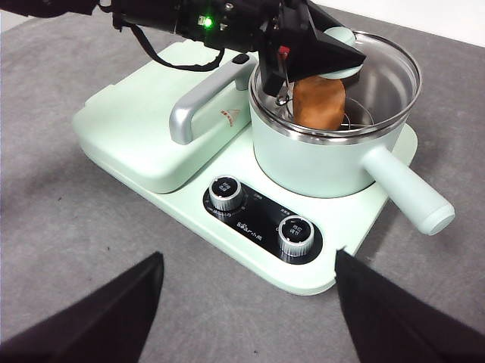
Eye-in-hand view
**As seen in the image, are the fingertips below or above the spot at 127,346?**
The fingertips appear above the spot at 127,346 in the image.

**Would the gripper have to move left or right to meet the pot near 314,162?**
Should be right.

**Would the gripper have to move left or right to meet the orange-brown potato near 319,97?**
Should be right.

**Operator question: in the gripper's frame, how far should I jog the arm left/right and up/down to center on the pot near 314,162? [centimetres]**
You'd move 6 centimetres right and 3 centimetres down.

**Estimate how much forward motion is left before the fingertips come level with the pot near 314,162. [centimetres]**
Roughly 20 centimetres.

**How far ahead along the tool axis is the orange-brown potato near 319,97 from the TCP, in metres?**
0.23 metres forward.

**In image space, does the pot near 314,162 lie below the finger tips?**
No.

